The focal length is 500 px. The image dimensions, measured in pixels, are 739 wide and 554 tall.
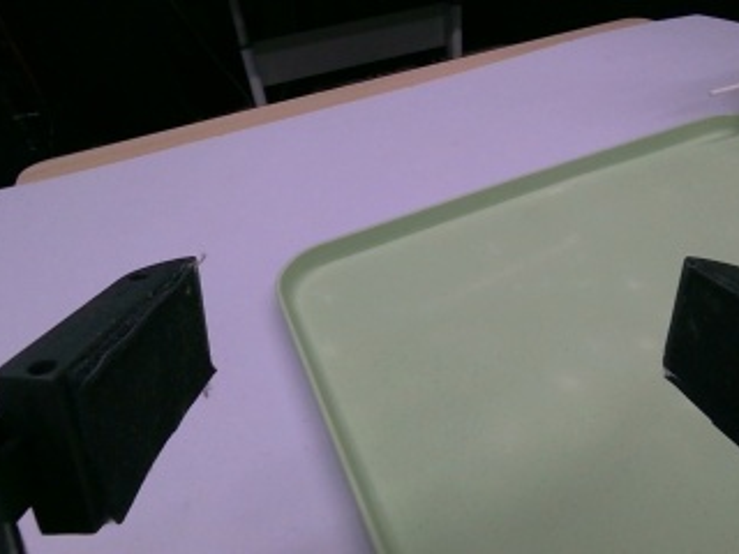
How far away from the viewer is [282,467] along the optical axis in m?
0.21

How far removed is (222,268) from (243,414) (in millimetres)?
116

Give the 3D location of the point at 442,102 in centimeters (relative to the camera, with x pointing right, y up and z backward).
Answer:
(7.0, 16.7, -47.7)

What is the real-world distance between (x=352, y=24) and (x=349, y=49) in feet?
0.27

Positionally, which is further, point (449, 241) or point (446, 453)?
point (449, 241)

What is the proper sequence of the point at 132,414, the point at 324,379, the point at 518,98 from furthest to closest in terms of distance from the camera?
the point at 518,98
the point at 324,379
the point at 132,414

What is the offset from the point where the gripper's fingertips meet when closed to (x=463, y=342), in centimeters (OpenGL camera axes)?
(2.9, -3.0, -13.4)

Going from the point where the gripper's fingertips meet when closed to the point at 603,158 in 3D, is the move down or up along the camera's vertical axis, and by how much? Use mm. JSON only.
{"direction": "up", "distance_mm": 87}

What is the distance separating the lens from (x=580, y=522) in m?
0.17

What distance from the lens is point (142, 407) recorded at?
0.08m

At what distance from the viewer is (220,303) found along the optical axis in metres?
0.30

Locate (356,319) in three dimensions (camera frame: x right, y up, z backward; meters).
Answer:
(-0.006, -0.023, -0.268)

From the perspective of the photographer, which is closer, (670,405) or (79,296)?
(670,405)

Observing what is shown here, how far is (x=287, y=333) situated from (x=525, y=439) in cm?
13.3

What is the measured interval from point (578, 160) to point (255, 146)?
27.3 cm

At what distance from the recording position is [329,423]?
0.21m

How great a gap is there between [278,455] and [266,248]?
153 mm

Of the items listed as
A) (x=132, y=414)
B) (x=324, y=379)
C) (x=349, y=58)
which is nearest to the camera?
(x=132, y=414)

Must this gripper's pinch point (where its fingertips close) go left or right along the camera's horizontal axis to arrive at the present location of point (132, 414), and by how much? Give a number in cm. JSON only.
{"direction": "left", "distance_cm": 5.1}

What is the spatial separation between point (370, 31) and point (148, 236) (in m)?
1.62

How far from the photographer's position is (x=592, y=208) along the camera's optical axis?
0.31 m

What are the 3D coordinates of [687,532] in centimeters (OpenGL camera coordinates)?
(11.1, -8.9, -16.6)

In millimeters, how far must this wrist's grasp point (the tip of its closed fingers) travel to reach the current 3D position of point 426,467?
116

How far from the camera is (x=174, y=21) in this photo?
1517 mm

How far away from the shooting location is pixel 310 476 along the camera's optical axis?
20.6cm

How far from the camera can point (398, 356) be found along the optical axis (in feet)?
0.80

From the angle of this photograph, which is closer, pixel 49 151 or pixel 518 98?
pixel 518 98
